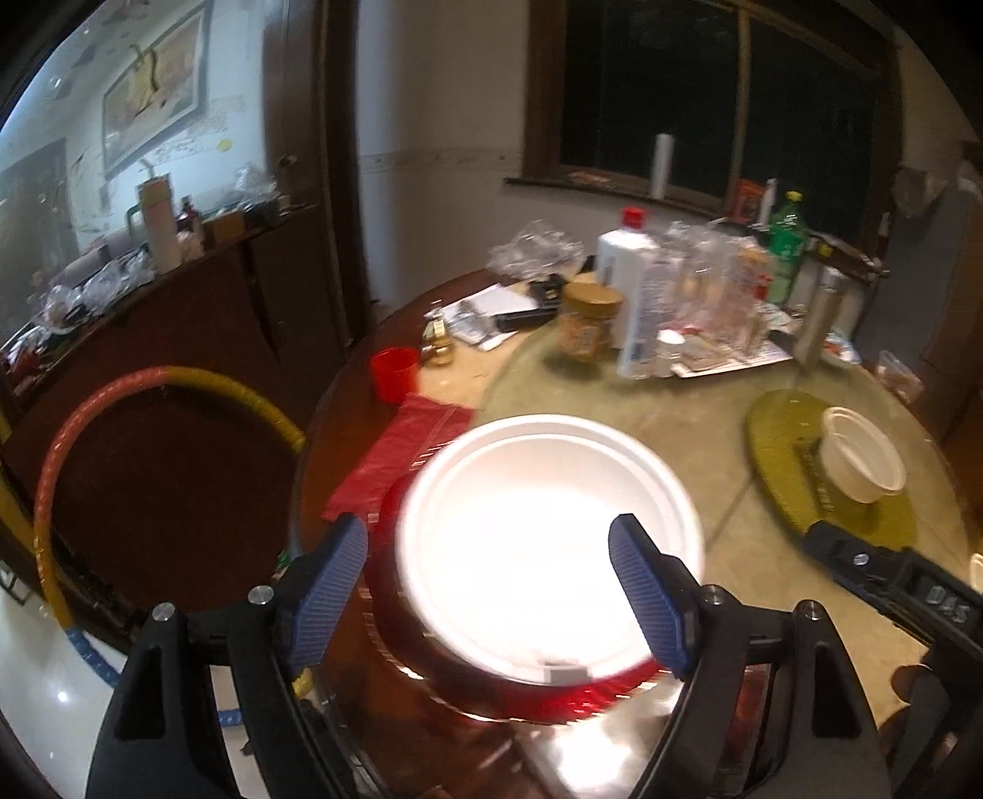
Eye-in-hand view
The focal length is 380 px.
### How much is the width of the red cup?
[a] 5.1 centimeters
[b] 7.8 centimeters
a

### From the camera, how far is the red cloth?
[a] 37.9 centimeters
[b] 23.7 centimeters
a

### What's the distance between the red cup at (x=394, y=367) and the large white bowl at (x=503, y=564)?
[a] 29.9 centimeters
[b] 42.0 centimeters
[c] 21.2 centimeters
a

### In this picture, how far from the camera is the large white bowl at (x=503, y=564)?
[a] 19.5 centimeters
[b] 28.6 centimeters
a

